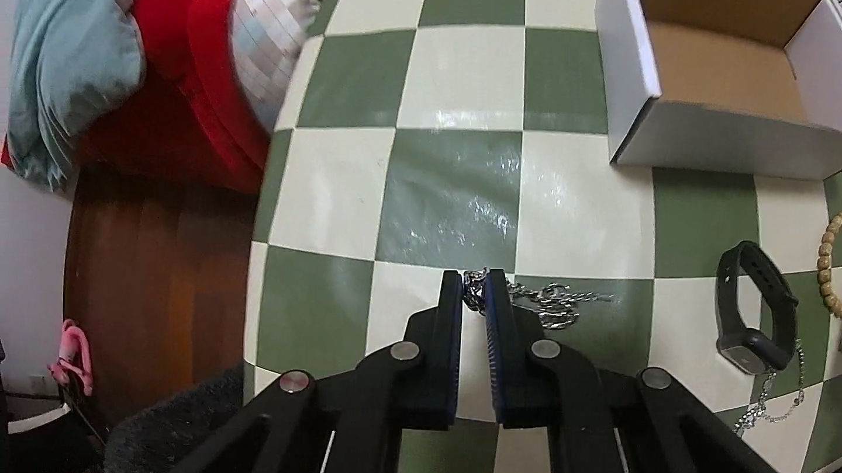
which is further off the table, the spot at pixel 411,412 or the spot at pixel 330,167 the spot at pixel 411,412
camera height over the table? 18.2 centimeters
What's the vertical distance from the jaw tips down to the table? 4.8 centimeters
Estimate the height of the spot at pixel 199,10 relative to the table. 4.2 centimeters
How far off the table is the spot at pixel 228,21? 2.1 centimeters
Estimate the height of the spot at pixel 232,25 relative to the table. 1.7 centimeters
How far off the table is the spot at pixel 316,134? 0.0 centimeters
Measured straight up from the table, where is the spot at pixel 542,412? 10.9 centimeters
